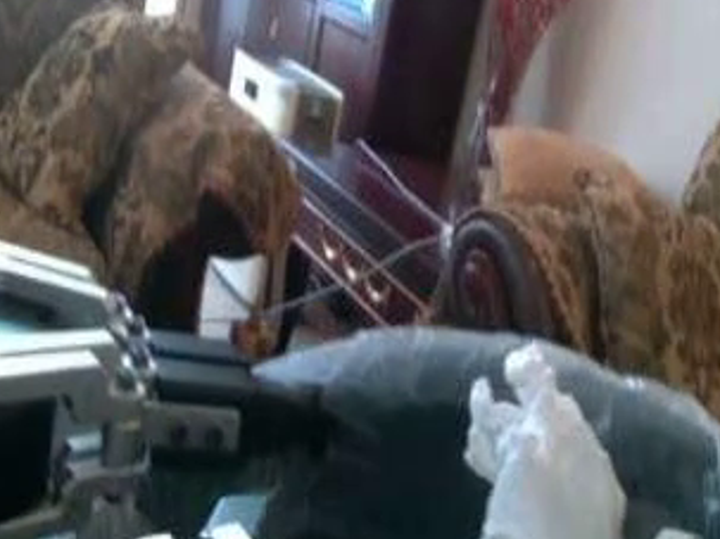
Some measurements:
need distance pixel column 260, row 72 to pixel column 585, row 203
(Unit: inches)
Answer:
They're about 54.5 in apart.
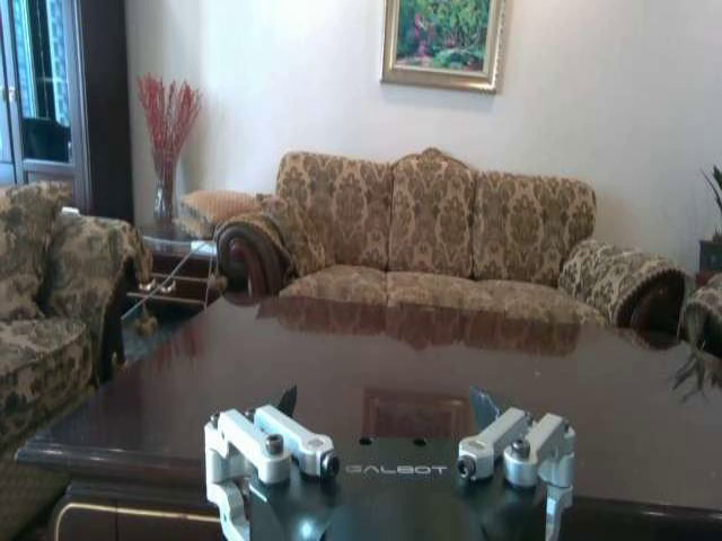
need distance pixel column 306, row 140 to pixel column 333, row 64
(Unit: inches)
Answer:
They're about 17.2 in apart.
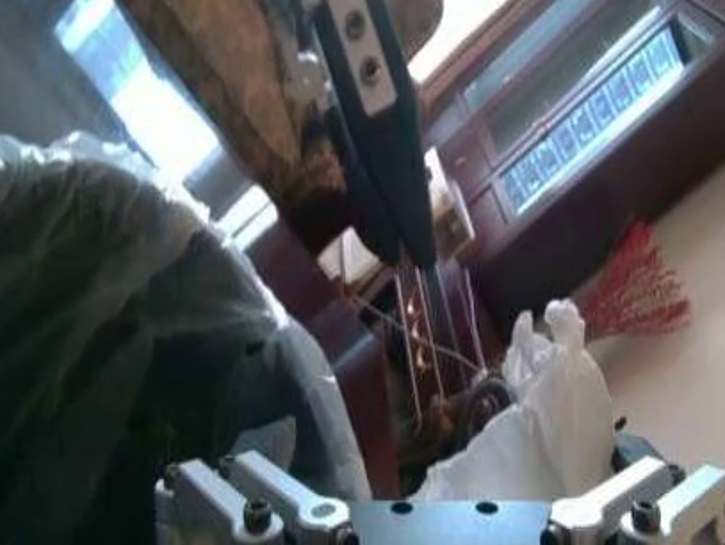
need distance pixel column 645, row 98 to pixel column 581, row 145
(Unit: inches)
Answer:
They're about 13.4 in apart.
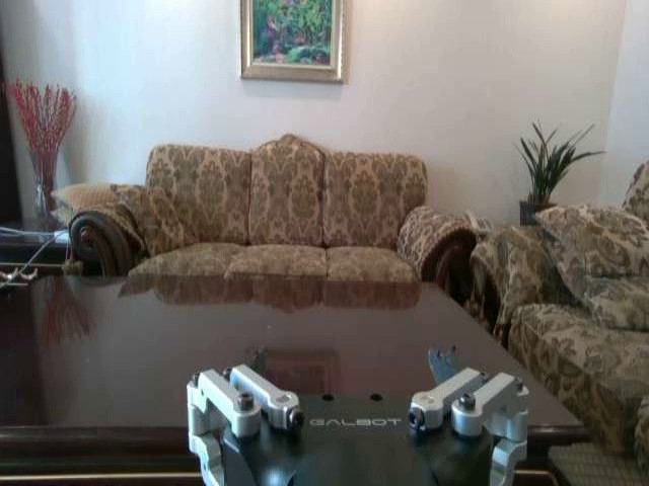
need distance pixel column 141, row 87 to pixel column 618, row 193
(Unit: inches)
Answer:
They're about 151.6 in apart.
